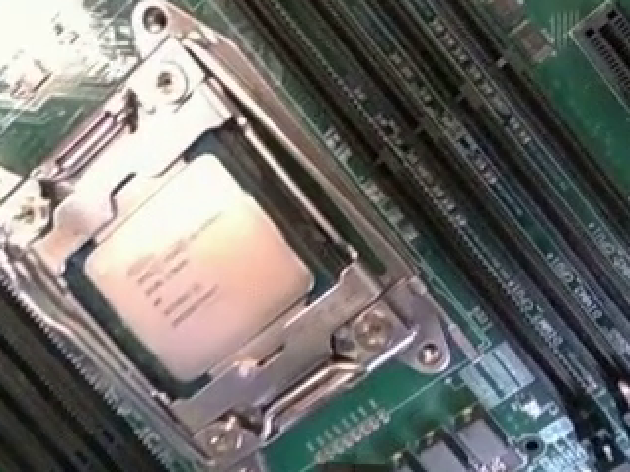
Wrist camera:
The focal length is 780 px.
Prompt: From where this photo was taken, how far away is the metal-framed socket at <368, 332>? (Unit: inches) Just the number.
Response: 6.8

Prompt: What is the depth value of the spot at pixel <230, 4>? (Unit: inches) Just the number.
Response: 6.6

Prompt: How far off is the spot at pixel <245, 309> from the metal-framed socket at <368, 332>? (Unit: inches) Just the number.
Response: 1.1

Prompt: Has the spot at pixel <44, 405> got more than 11 in of space between it and the camera?
Response: No

Prompt: How far is the cpu at <192, 265> from me, looking through this camera? (Unit: inches) Just the number.
Response: 6.8

